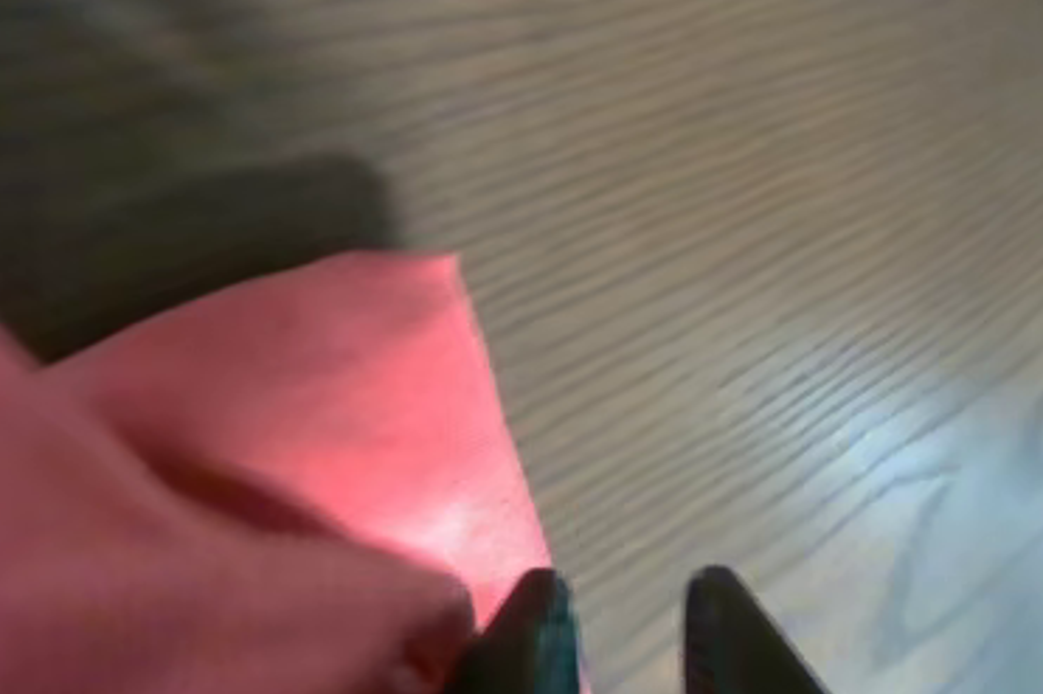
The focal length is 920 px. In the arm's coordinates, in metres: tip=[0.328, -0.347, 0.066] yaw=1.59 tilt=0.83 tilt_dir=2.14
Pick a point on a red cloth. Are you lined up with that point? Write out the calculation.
Red cloth: at (150, 490)
Spot straight below the gripper: (355, 493)
Offset right in the picture ≈ -0.027 m
Offset up in the picture ≈ 0.005 m
Picture right, in the arm's axes = (cos(yaw), sin(yaw)) = (cos(1.59), sin(1.59)) = (-0.019, 1.000)
Picture up, in the arm's axes = (-sin(yaw), cos(yaw)) = (-1.000, -0.019)
Move = offset right * picture right + offset up * picture up = -0.027 * (-0.019, 1.000) + 0.005 * (-1.000, -0.019) = (-0.004, -0.027) m
Target = tip + move = (0.328, -0.347) + (-0.004, -0.027) = (0.324, -0.374) m
Length of the move = sqrt((-0.004)^2 + (-0.027)^2) = 0.027 m
Lined up (within 0.02 m)? 0.027 >= 0.02, so no
